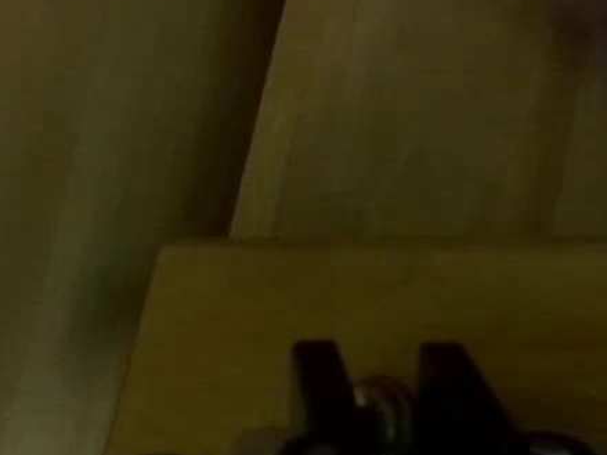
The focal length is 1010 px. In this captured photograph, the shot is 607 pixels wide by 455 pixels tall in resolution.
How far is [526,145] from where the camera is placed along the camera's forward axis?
14.48 inches

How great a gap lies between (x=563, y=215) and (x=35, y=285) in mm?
192

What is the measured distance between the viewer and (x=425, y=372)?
0.164 meters

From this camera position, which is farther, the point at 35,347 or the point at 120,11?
the point at 120,11

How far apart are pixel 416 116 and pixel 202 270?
0.372ft

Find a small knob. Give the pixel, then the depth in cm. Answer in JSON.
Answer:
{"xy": [389, 421], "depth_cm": 17.1}

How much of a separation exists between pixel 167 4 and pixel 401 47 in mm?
109

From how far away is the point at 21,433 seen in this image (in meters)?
0.345

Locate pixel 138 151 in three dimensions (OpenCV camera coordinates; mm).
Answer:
(-62, -29, 380)

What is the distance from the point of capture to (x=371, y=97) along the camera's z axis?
1.028 ft

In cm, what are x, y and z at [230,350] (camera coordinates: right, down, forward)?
(-1.7, 2.8, 22.7)

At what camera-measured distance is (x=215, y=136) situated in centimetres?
40.4

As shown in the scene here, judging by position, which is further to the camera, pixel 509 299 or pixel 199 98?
pixel 199 98

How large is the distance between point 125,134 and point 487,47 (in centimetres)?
13.2

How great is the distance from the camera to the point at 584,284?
17.5 cm

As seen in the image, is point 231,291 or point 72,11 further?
point 72,11

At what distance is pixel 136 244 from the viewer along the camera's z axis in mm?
378

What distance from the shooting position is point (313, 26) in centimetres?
30.4
